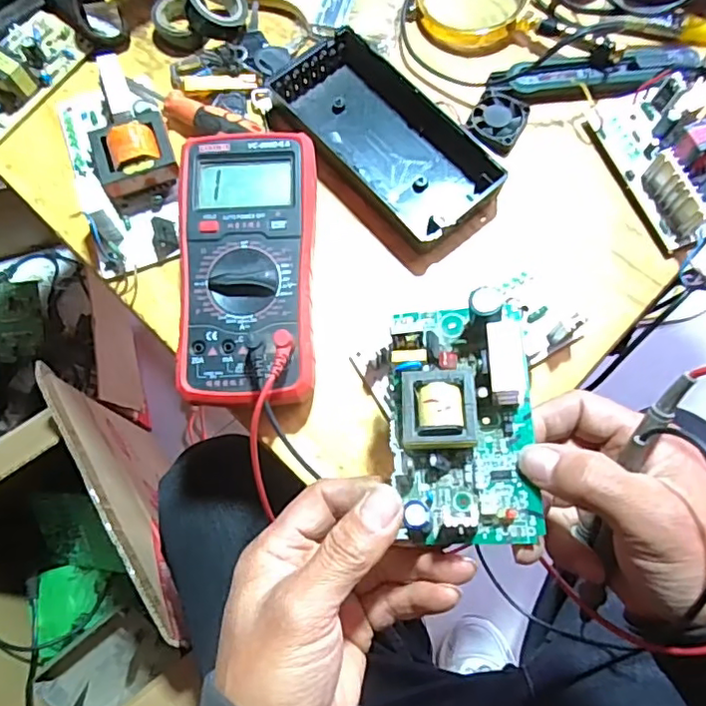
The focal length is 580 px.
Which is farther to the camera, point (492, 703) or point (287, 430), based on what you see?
point (492, 703)

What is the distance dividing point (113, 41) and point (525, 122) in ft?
1.12

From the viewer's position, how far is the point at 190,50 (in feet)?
1.60

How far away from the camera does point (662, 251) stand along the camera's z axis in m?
0.42

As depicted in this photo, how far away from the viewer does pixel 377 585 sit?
0.30 meters

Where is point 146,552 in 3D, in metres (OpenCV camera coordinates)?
(-0.195, 0.188, 0.551)

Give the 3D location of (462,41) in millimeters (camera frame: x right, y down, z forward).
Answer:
(89, -254, 477)

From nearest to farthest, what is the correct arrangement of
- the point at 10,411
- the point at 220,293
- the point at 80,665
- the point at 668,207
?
1. the point at 220,293
2. the point at 668,207
3. the point at 80,665
4. the point at 10,411

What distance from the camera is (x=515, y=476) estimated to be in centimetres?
28.5

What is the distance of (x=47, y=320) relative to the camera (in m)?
0.95

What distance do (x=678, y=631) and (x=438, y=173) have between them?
12.91 inches

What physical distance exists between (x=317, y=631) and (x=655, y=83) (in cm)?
44.1

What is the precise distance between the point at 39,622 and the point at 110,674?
0.361ft

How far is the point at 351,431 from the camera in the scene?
390 mm

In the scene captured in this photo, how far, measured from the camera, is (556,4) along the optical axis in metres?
0.47

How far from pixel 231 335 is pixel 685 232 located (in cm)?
32.1

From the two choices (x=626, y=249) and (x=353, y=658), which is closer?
(x=353, y=658)

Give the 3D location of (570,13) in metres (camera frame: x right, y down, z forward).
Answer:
(0.180, -0.281, 0.483)

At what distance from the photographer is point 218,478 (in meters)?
0.46

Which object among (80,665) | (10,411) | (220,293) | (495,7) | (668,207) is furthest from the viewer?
(10,411)

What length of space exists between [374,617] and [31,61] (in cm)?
48.5

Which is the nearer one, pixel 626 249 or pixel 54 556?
pixel 626 249

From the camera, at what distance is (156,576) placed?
21.35 inches
